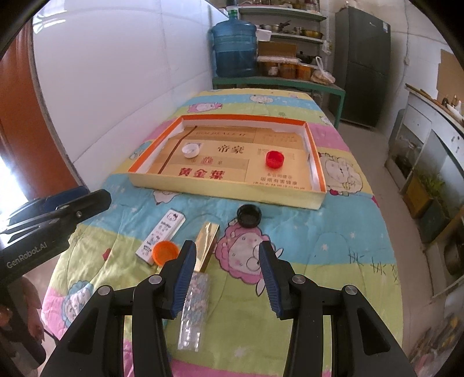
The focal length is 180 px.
Prompt: Reading the image from right to left, which do you come to first, the white cap seen at x=190, y=150 or the red cap seen at x=275, y=159?
Response: the red cap

Prompt: Suppose a laser rangefinder on the camera measures both. Which reflection returns sooner, the white cap seen at x=190, y=150 or the black cap seen at x=249, y=216?
Response: the black cap

